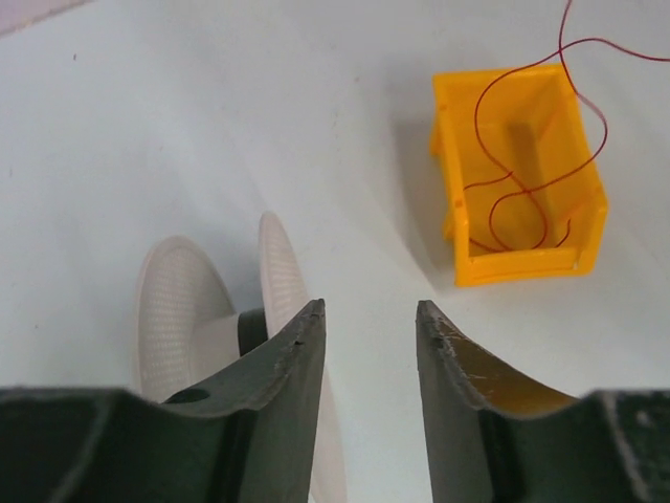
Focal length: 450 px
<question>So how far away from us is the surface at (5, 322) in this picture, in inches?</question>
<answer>17.0 in.</answer>
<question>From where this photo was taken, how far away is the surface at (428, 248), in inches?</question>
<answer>16.4 in.</answer>
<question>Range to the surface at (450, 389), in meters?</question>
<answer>0.081 m.</answer>
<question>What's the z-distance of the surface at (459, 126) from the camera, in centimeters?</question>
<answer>44.1 cm.</answer>
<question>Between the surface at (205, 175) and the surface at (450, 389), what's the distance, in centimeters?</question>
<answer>42.0 cm.</answer>
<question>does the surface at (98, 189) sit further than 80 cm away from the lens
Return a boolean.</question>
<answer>False</answer>
